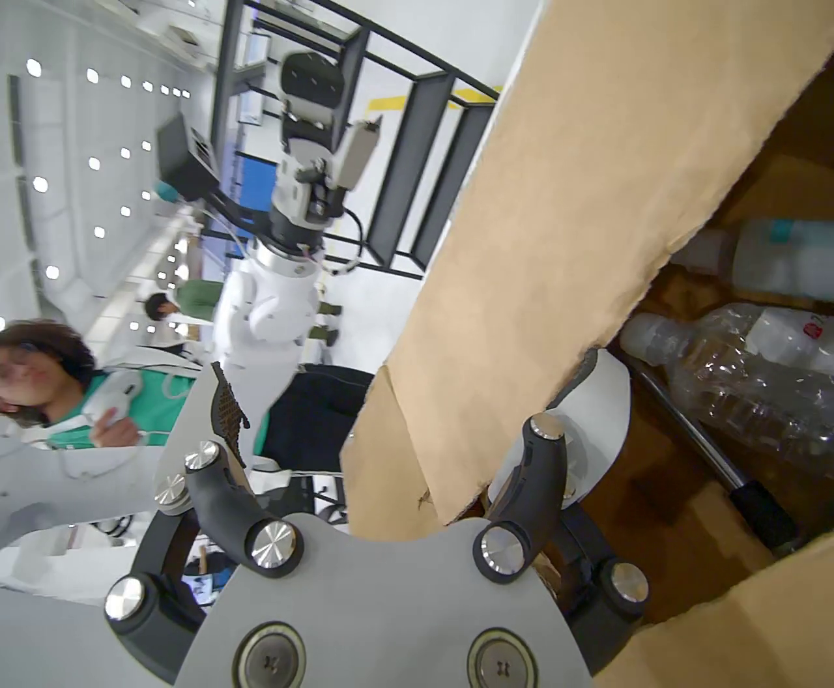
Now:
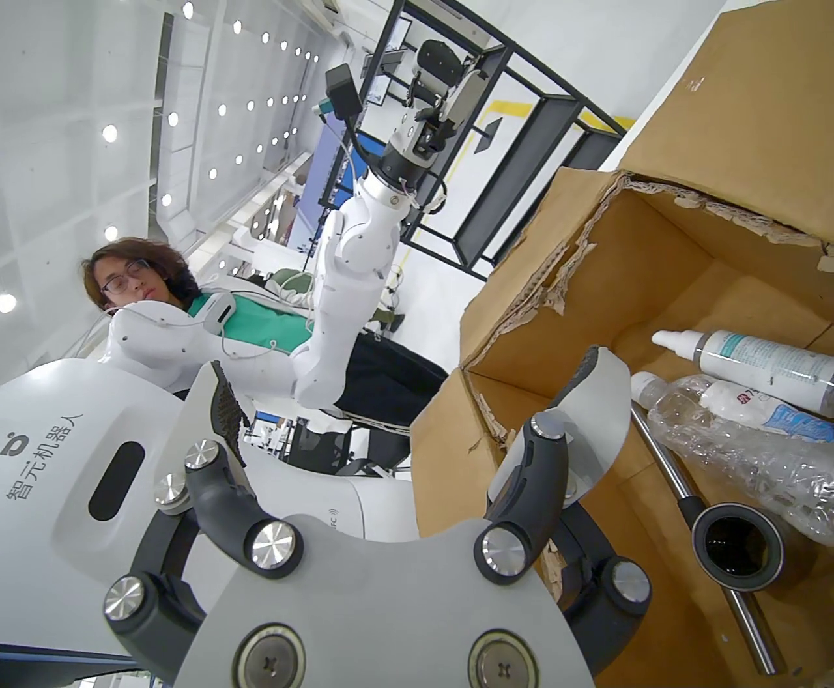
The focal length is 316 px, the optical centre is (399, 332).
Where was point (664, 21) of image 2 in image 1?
out of view
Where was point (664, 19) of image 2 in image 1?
out of view
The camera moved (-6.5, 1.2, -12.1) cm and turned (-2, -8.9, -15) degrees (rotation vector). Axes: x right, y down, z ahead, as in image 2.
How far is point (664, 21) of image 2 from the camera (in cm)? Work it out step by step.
In image 1: out of view, so can't triangulate
Depth by eye ≈ 120.0 cm
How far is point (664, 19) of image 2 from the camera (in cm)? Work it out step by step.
In image 1: out of view, so can't triangulate
Depth by eye ≈ 119.2 cm
